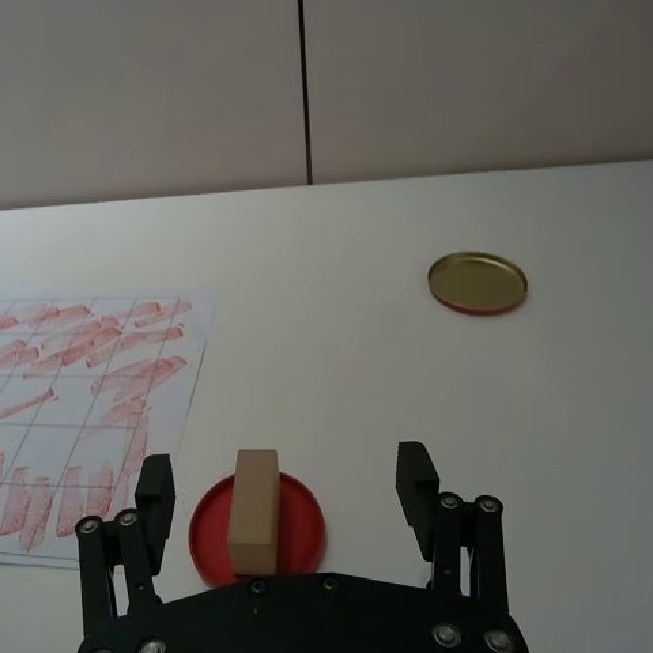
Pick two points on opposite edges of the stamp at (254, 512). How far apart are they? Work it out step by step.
Physical span ≈ 2.1 cm
Edge pixels: (230, 511), (278, 513)
Span in the image = √((278 − 230)² + (513 − 511)²) = 48 px
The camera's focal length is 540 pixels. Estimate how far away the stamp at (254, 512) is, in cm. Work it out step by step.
Distance from the camera = focal length × physical span ÷ span in the image = 540 × 2.1 ÷ 48 = 23.6 cm
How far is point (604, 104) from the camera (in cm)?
46.9
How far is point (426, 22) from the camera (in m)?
0.419
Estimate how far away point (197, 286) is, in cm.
41.5
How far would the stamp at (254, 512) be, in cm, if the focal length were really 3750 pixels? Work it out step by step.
Distance from the camera = focal length × physical span ÷ span in the image = 3750 × 2.1 ÷ 48 = 164.1 cm
